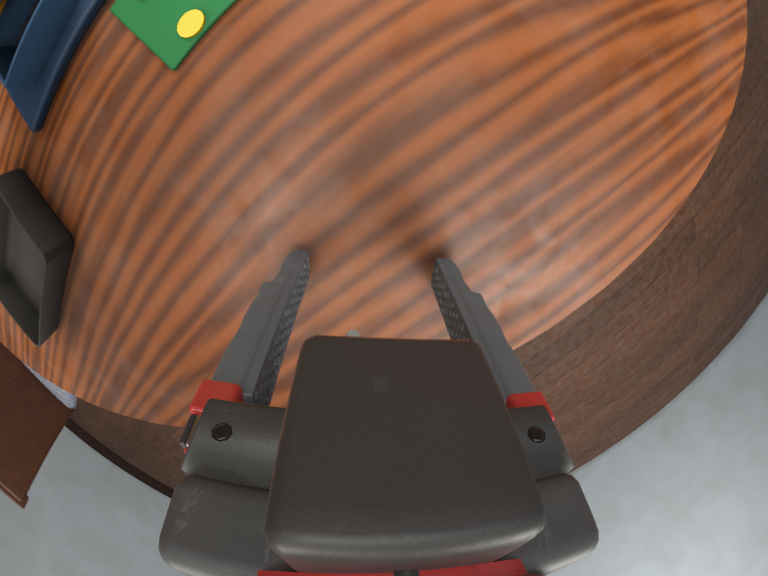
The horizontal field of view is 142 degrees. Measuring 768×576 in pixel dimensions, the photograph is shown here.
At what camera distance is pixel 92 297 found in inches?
6.59

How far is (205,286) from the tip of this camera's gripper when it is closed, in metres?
0.104

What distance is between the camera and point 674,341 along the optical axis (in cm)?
136.5

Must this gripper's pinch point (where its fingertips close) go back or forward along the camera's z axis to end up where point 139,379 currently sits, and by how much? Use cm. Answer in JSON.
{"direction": "forward", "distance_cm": 4.3}

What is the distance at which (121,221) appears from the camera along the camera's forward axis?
0.468 feet

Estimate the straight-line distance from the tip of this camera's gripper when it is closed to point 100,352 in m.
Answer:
0.265

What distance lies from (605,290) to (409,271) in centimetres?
135.4

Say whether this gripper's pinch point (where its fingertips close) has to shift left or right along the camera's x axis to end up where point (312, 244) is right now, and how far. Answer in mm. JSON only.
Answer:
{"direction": "left", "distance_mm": 31}

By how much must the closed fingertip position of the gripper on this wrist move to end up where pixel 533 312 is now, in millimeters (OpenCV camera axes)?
(107, 28, 22)

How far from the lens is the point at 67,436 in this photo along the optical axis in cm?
146.5

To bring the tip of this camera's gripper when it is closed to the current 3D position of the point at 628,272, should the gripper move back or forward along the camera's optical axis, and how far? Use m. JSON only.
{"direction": "forward", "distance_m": 0.915}

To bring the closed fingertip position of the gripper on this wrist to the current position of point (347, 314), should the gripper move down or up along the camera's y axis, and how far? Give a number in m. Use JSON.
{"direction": "down", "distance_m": 0.027}

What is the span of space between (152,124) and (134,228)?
0.066m

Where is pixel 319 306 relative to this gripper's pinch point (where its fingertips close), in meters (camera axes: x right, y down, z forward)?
(-0.031, 0.022, 0.012)

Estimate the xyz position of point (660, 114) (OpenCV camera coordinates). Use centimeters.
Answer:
(18.1, -11.4, 12.1)

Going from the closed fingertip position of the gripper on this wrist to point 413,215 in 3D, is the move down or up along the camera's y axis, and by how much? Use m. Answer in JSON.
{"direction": "up", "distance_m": 0.026}

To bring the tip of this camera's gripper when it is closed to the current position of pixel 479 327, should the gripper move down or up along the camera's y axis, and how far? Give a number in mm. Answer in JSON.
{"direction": "down", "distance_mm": 26}

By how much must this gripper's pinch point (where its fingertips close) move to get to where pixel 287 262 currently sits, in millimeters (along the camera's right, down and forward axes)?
(-40, -1, -23)

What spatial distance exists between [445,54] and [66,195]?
0.256 m

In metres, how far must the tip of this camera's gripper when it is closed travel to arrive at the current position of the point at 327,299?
0.033
